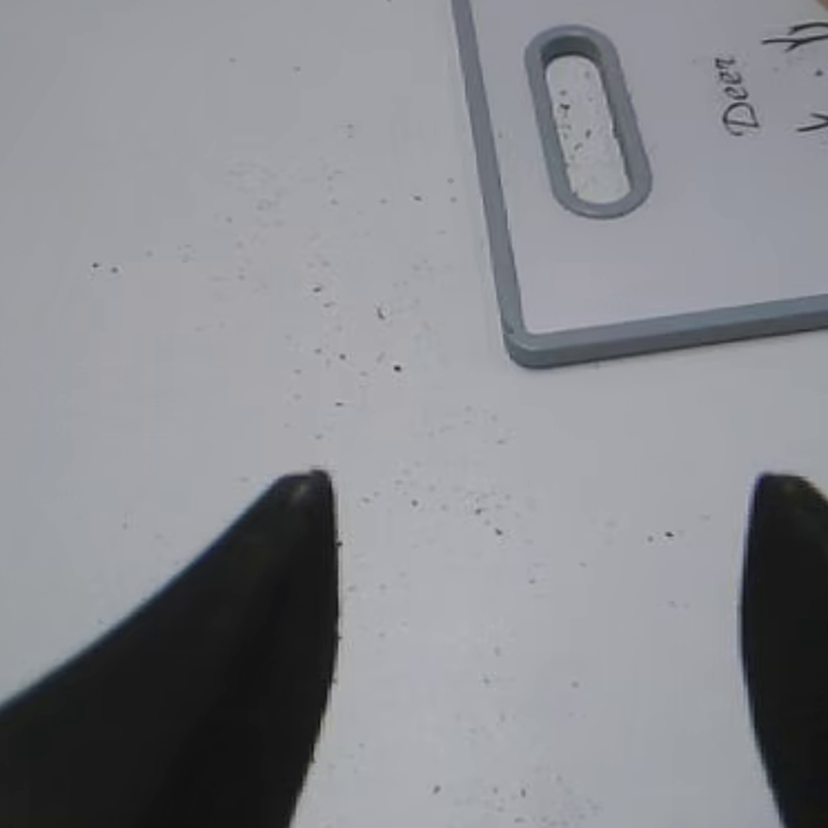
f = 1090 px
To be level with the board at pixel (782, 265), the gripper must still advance 27.7 centimetres.
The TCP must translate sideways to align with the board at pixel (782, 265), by 9.3 centimetres to the right.
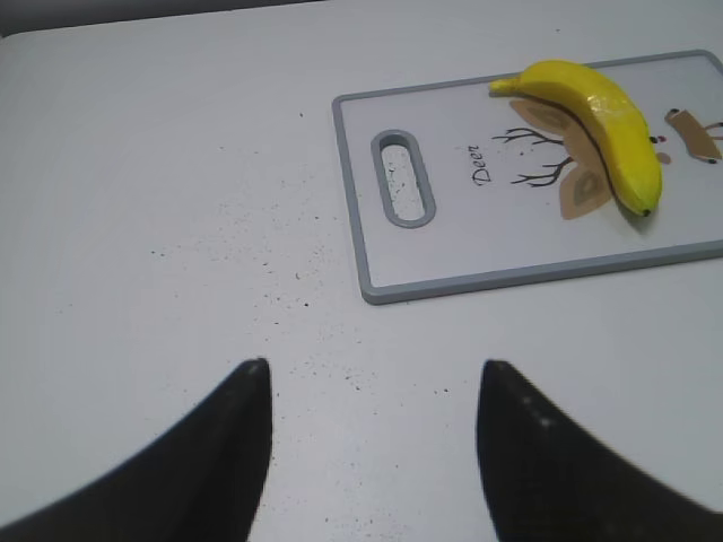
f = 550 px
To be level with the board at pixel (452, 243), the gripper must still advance 28.5 centimetres.
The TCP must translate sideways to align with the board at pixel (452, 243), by 6.1 centimetres to the right.
